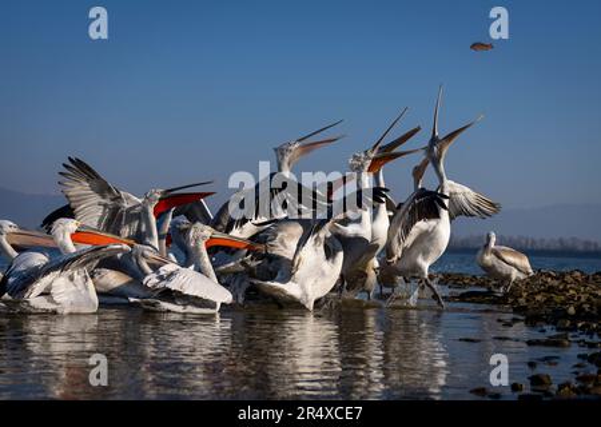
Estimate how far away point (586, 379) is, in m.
5.121
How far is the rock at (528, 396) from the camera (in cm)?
471.7
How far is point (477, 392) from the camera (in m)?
4.844
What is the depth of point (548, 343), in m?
6.746
